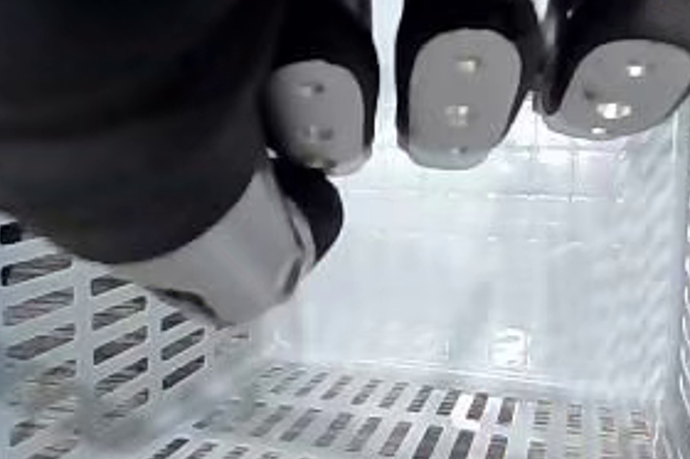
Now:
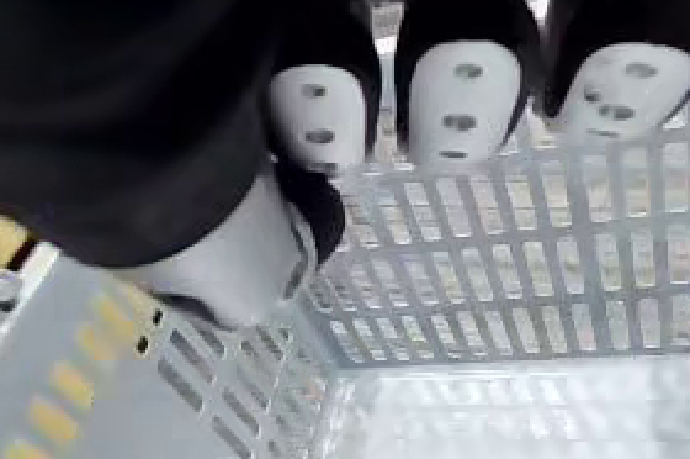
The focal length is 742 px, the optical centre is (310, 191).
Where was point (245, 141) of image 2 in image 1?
on the gripper
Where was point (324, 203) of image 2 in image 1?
on the gripper
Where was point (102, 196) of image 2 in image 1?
on the gripper
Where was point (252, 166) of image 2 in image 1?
on the gripper
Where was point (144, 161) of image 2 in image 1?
on the gripper
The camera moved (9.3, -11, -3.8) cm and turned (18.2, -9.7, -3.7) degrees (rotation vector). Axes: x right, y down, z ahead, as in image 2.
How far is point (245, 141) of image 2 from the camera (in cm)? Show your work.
In image 1: it moves with the camera, so can't triangulate
Depth ≈ 7.8 cm
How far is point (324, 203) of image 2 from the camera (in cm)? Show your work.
In image 1: it moves with the camera, so can't triangulate
Depth ≈ 11.5 cm
